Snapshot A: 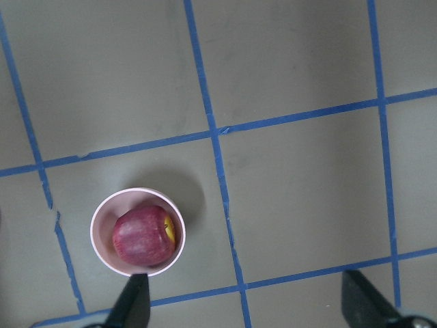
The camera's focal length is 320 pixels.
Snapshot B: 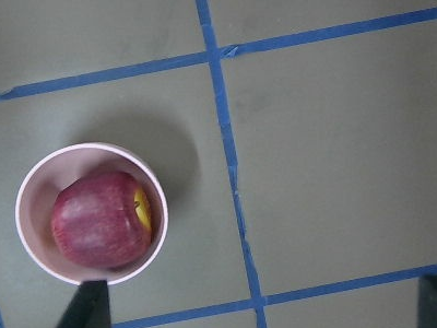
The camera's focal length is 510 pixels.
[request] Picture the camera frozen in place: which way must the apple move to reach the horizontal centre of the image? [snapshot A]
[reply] right
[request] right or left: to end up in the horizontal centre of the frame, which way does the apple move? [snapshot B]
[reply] right
